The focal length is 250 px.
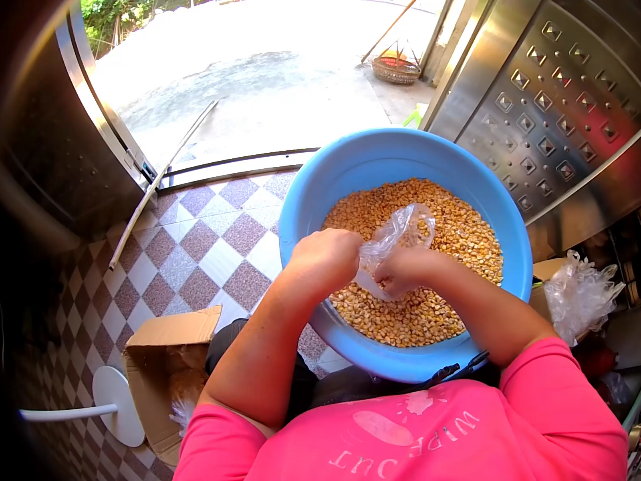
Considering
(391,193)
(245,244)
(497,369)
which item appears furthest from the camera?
(245,244)

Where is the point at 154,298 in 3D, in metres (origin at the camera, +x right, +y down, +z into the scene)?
(-0.654, 0.212, 0.776)

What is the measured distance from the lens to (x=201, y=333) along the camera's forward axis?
489 mm

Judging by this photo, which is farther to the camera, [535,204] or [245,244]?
[245,244]

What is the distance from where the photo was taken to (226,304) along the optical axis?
79.7cm

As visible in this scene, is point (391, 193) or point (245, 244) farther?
point (245, 244)

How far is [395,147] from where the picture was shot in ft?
1.40

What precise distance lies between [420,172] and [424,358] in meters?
0.39

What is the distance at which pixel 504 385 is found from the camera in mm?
206

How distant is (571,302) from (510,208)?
30.4 cm

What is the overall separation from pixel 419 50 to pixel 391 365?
92.73 inches

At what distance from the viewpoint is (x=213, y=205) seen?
0.95 metres

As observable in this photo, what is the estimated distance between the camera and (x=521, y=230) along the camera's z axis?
36.4 centimetres

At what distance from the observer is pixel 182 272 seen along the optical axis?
829 mm

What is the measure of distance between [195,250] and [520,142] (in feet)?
3.84

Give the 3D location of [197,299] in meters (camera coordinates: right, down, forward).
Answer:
(-0.451, 0.205, 0.796)

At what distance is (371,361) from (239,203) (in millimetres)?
837

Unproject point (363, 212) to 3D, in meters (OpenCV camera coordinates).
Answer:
(0.093, -0.061, 0.527)

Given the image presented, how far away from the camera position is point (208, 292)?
2.662ft

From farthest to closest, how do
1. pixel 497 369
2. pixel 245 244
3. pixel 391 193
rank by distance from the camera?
pixel 245 244 > pixel 391 193 > pixel 497 369

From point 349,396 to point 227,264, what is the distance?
2.263 feet

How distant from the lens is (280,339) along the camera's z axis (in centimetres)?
25.7
